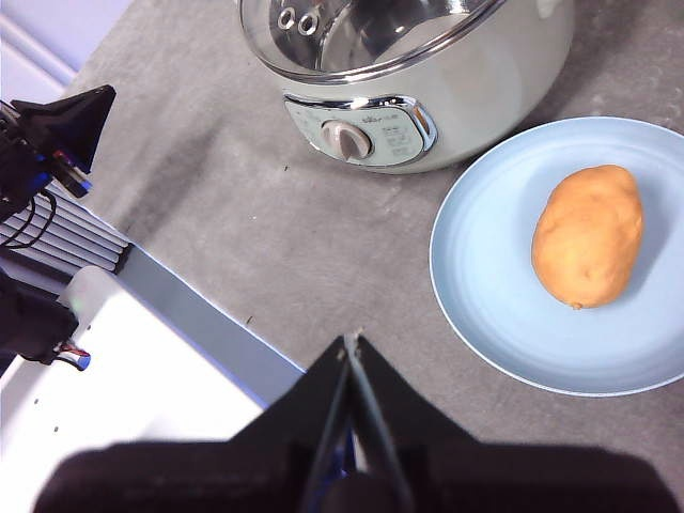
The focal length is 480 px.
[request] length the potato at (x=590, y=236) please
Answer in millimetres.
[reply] 92 millimetres
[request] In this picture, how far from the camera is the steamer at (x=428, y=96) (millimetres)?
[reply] 322 millimetres
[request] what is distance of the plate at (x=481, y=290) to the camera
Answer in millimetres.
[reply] 359 millimetres
